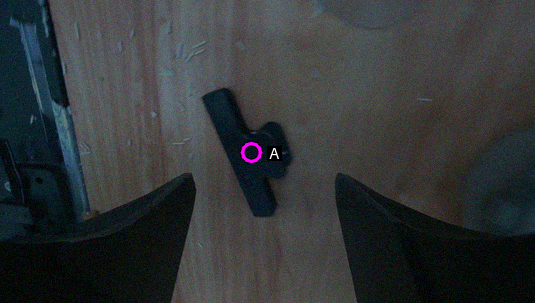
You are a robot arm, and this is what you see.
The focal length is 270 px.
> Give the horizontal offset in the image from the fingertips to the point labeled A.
Left by 0.3 centimeters
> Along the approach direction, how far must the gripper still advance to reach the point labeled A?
3.7 centimeters
